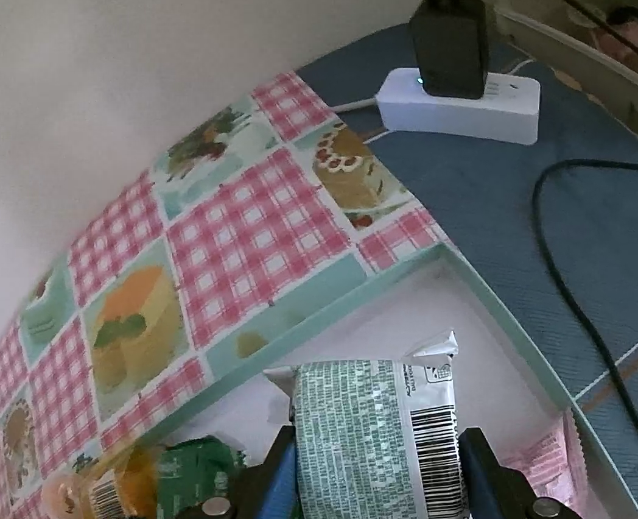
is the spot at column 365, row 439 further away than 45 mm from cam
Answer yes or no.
Yes
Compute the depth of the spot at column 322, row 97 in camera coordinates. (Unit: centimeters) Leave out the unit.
32.1
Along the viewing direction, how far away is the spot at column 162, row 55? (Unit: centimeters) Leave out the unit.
31.2
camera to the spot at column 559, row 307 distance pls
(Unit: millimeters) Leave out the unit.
164
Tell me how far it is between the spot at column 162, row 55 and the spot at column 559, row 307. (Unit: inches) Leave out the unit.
15.5
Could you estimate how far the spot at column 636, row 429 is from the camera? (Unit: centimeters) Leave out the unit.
11.7
